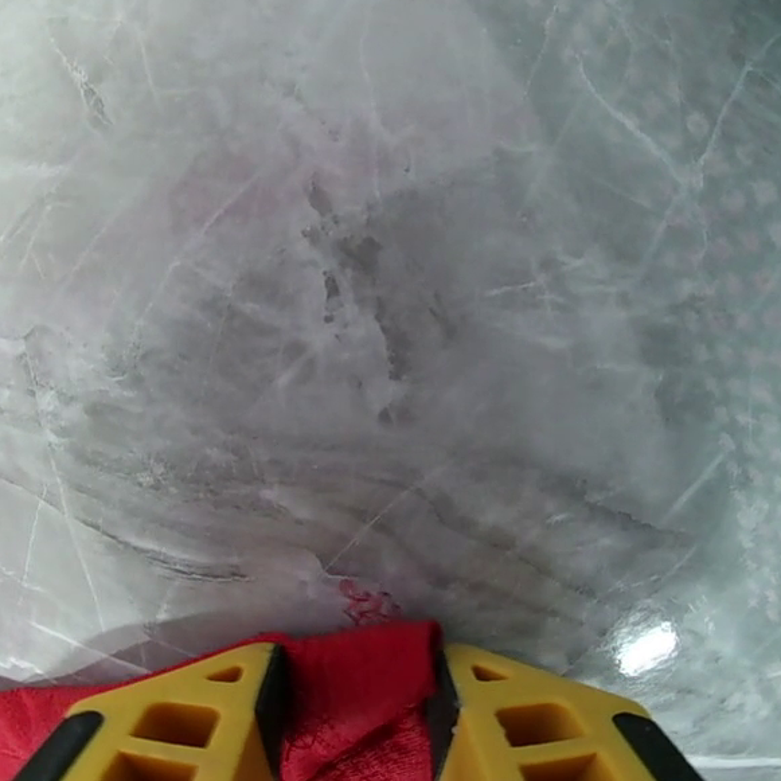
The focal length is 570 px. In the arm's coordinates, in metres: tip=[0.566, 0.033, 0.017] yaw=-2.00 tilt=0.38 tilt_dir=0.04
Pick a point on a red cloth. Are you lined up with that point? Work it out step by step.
Red cloth: pixel (363, 682)
Going straight down, the gripper lands at: (368, 664)
Error right in the image ≈ -0.001 m
Error up in the image ≈ -0.003 m
Image right, in the arm's axes = (cos(yaw), sin(yaw)) = (cos(-2.00), sin(-2.00)) = (-0.416, -0.909)
Image up, in the arm's axes = (-sin(yaw), cos(yaw)) = (0.909, -0.416)
Move = error right × image right + error up × image up = -0.001 × (-0.416, -0.909) + (-0.003) × (0.909, -0.416) = (-0.002, 0.002) m
New position = tip + move = (0.566, 0.033) + (-0.002, 0.002) = (0.564, 0.035) m
Length of the move = √((-0.002)² + 0.002²) = 0.003 m
Lined up (within 0.02 m)? 0.003 < 0.02, so yes
